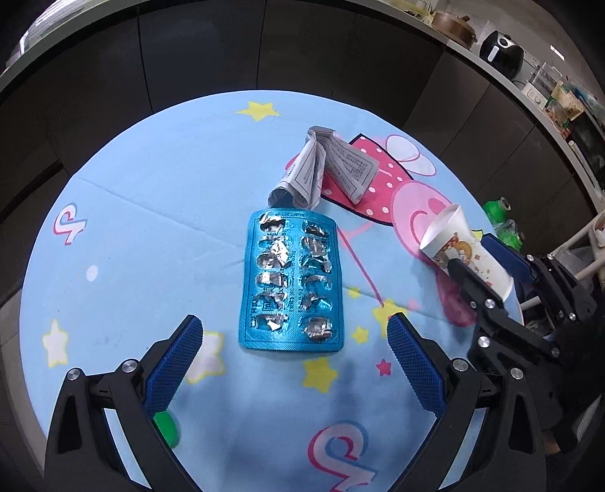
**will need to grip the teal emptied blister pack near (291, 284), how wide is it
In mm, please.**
66 millimeters

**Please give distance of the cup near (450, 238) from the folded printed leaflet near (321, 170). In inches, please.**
4.4 inches

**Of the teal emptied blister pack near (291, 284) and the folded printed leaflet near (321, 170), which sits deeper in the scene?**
the folded printed leaflet

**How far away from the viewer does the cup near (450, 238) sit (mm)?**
146 millimeters

